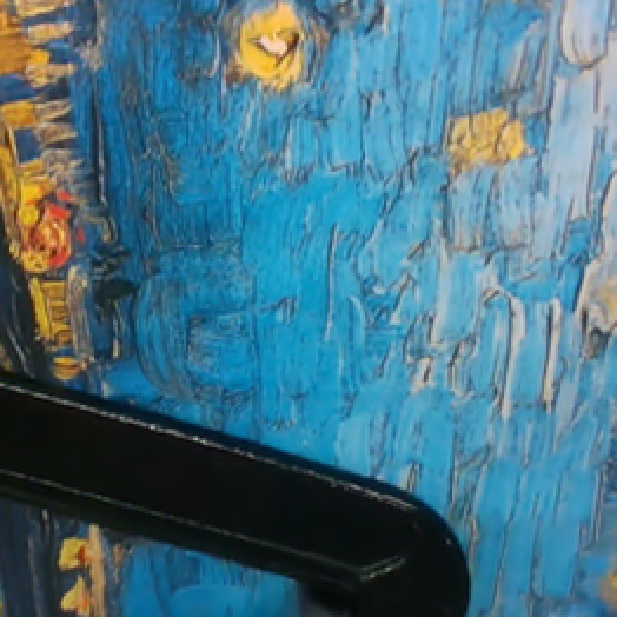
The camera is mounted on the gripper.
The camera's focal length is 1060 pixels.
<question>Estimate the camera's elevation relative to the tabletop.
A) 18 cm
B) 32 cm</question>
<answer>B) 32 cm</answer>
